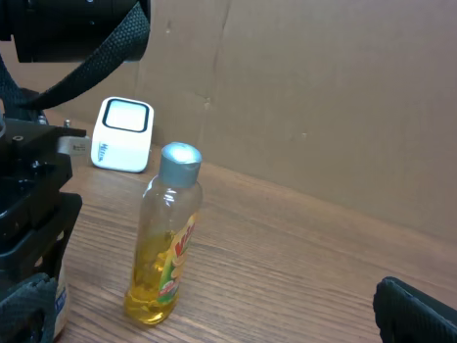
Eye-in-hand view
Q1. how far are the fingertips from the yellow bottle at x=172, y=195 in cm? Round it.
A1. 15 cm

